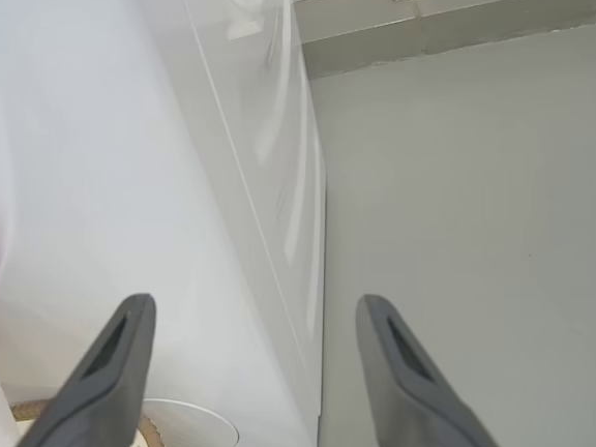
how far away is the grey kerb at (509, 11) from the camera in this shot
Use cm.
96.6 centimeters
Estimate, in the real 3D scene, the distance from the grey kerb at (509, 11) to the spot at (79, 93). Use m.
0.939 meters
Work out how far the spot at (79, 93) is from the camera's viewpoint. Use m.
0.207 meters
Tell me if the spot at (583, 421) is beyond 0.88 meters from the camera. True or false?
False
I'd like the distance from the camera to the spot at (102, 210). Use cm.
24.7 centimeters
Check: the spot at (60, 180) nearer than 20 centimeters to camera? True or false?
False
